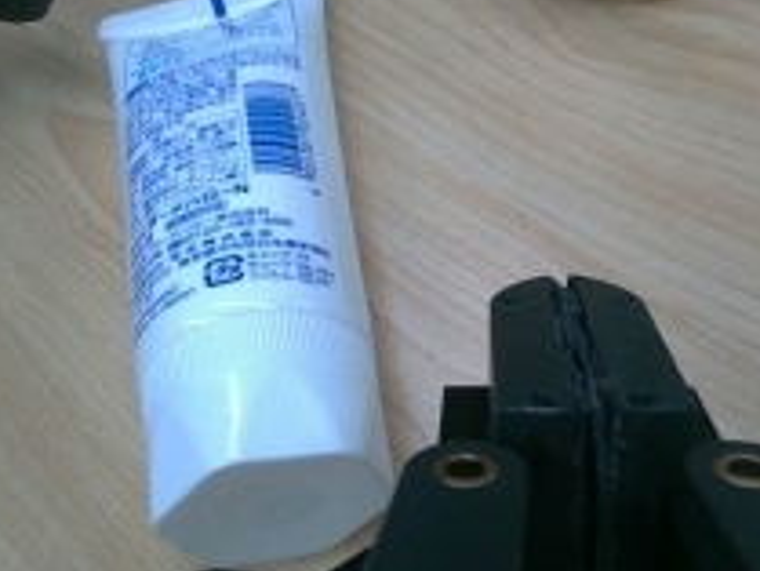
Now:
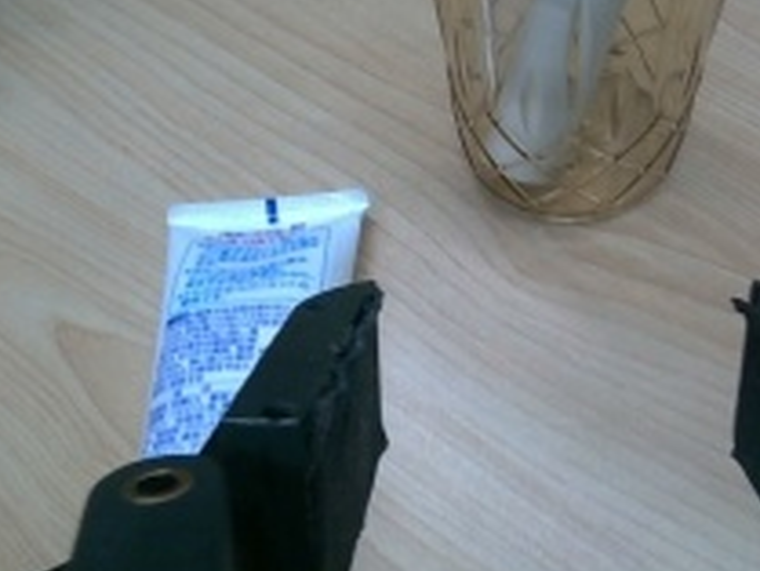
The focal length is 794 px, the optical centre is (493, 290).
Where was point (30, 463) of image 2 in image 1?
[11, 246]
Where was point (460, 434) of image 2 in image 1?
[502, 212]
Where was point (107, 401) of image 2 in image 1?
[99, 185]
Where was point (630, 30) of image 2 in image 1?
out of view
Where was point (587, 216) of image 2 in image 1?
out of view
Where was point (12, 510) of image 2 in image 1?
out of view
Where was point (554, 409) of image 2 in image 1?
[616, 186]
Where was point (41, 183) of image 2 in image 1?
out of view
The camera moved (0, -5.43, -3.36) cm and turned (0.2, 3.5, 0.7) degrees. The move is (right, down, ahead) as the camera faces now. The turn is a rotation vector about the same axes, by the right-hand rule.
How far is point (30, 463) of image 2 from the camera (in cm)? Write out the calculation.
Same point in image 1: (11, 246)
Lens distortion: small
Corrected for the turn = (11, 246) rotated by (-0.2, -3.5, -0.7) degrees = (-58, 253)
Parallax in y = 253 - 463 = -210 px
Pixels from centre = 253 - 290 = -37 px
Depth = (focal length * move down - pixels from centre * move ahead) / parallax = (794 * (-5.43) - (-37) * (-3.36)) / (-210) = (-4311.42 - 124.32) / (-210) = -4435.74 / (-210) = 21.1 cm
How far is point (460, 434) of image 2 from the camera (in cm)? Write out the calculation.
Same point in image 1: (502, 212)
Lens distortion: small
Corrected for the turn = (502, 212) rotated by (-0.2, -3.5, -0.7) degrees = (453, 215)
Parallax in y = 215 - 434 = -219 px
Pixels from centre = 215 - 290 = -75 px
Depth = (focal length * move down - pixels from centre * move ahead) / parallax = (794 * (-5.43) - (-75) * (-3.36)) / (-219) = (-4311.42 - 252) / (-219) = -4563.42 / (-219) = 20.8 cm
